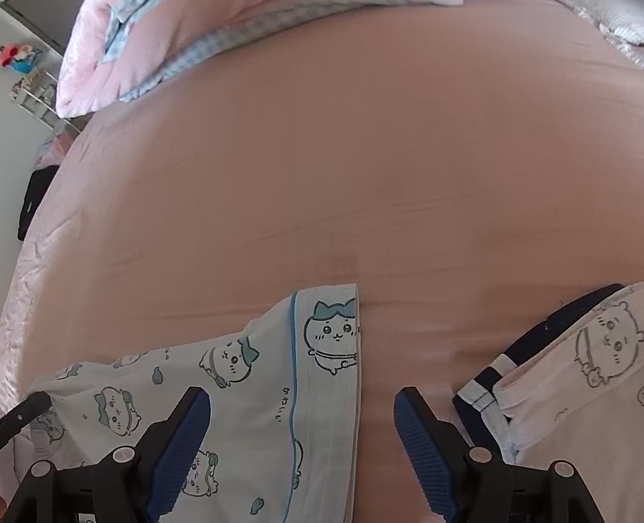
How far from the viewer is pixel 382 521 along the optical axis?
0.111m

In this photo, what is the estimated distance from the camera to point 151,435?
7.1 centimetres

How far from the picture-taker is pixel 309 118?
27.5 cm

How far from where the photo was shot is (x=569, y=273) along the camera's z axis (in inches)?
5.20

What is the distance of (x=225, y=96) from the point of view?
15.20 inches

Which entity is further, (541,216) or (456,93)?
(456,93)

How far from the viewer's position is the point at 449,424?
0.081 metres

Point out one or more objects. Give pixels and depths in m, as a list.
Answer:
- pale-blue printed shorts [254, 412]: 0.153 m

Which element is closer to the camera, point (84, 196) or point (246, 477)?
point (246, 477)

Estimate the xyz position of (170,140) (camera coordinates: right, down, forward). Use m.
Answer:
(-0.213, -0.183, 0.392)

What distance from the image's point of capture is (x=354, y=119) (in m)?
0.250

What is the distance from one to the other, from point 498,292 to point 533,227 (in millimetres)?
49

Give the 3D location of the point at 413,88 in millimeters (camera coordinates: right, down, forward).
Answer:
(82, -158, 244)

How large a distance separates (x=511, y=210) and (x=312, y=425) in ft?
0.540

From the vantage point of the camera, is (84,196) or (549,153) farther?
(84,196)

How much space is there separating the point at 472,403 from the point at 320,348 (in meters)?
0.081

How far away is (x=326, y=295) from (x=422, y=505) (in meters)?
0.123

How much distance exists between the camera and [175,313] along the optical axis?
226 mm
